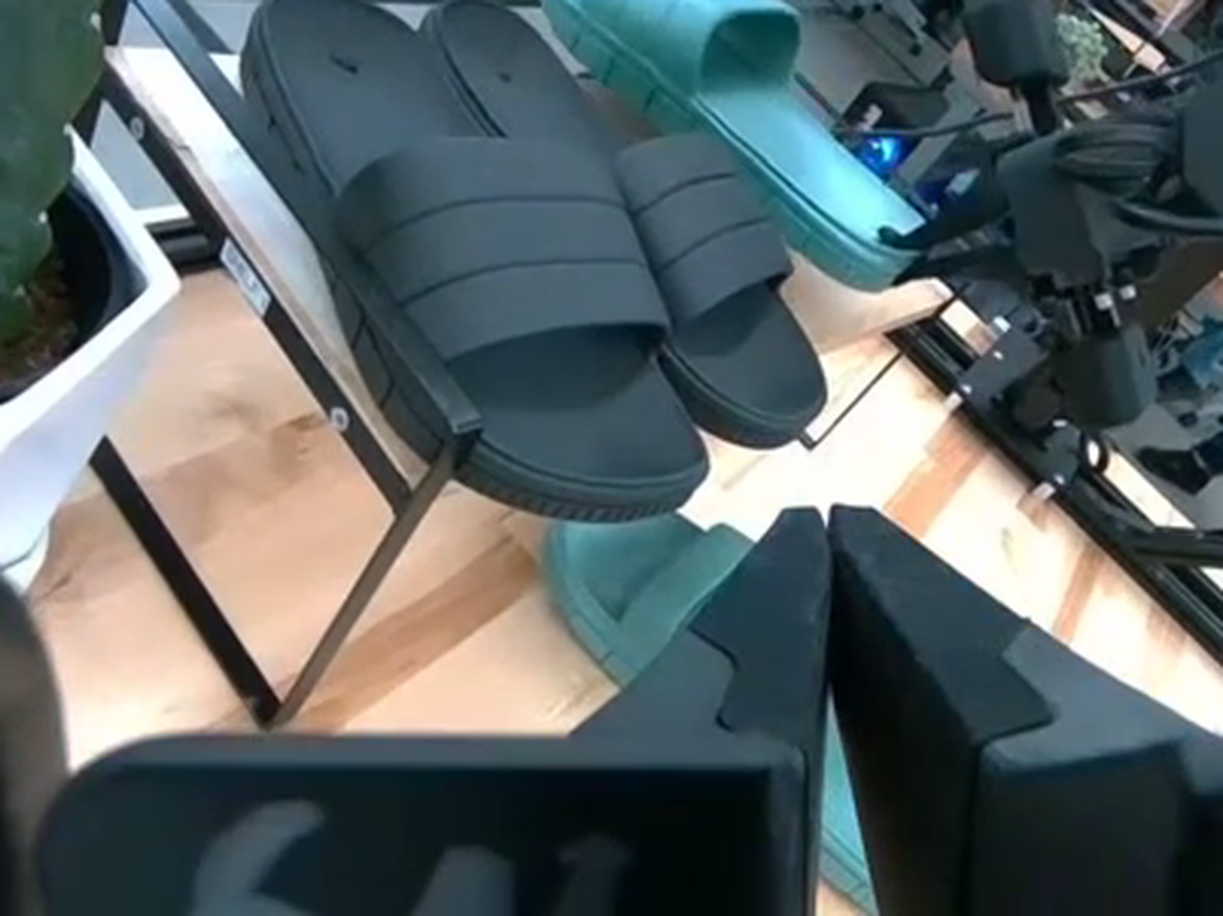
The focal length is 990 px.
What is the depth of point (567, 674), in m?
0.45
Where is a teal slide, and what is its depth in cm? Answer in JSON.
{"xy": [679, 34], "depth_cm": 45.7}
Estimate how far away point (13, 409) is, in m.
0.25
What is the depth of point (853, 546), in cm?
9.0
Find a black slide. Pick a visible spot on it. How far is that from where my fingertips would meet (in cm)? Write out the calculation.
Where the fingertips would meet: pixel (834, 551), depth ≈ 11.0 cm
Black slide: pixel (454, 214), depth ≈ 29.1 cm
Forward = object depth - fingertip depth = 29.1 - 11.0 = 18.1 cm
Right of the fingertips ≈ -9.5 cm
Down from the fingertips ≈ -6.8 cm
Distance = sqrt(forward^2 + right^2 + down^2) = sqrt(18.1^2 + (-9.5)^2 + (-6.8)^2) = 21.5 cm
